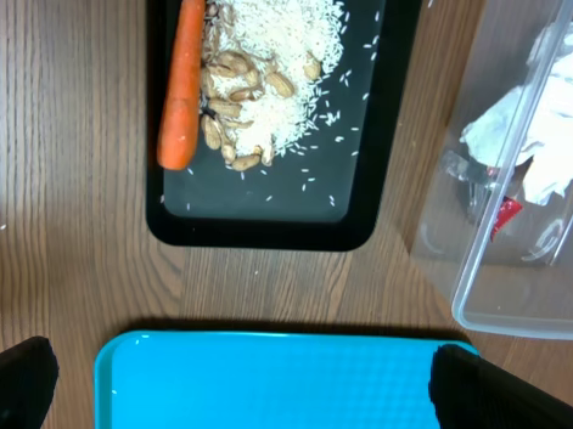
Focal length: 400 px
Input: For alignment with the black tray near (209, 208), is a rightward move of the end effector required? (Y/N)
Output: N
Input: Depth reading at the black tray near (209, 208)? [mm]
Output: About 350 mm
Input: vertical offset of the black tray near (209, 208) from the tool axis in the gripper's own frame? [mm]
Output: 73 mm down
